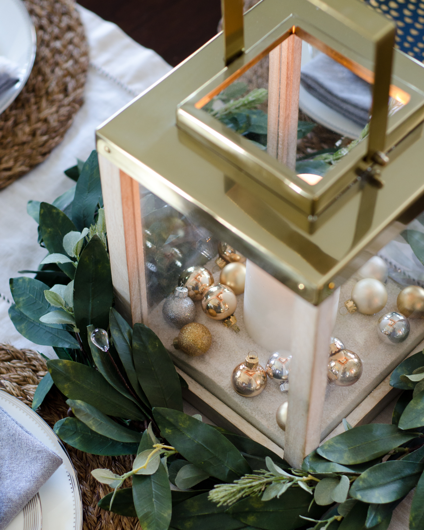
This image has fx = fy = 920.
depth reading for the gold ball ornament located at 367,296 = 794 mm
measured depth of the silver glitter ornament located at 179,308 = 818 mm
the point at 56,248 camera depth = 860 mm
